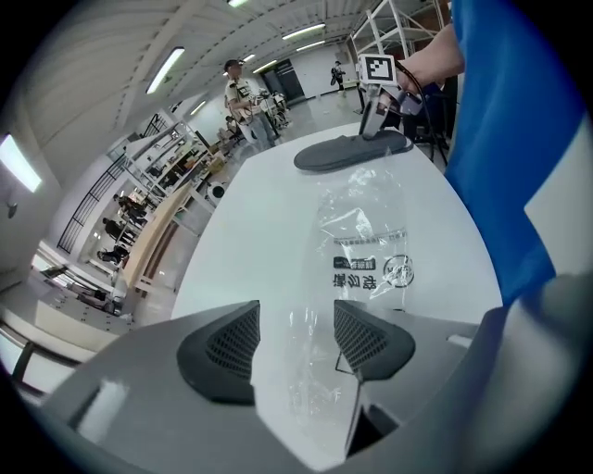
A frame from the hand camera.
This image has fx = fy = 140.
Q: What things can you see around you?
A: I can see a white table, a clear plastic bag with dark printing, a dark grey shoe-shaped item, gripper fingers, a person in blue beside the table, and other people in the room.
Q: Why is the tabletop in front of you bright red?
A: It isn't red; the tabletop is white.
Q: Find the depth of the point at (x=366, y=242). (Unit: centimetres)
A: 18.5 cm
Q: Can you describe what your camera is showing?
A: A wide-angle view looks past two dark gripper fingers at a clear printed plastic bag on a white table, with someone's hand near a grey item at the far end and a large workroom behind.
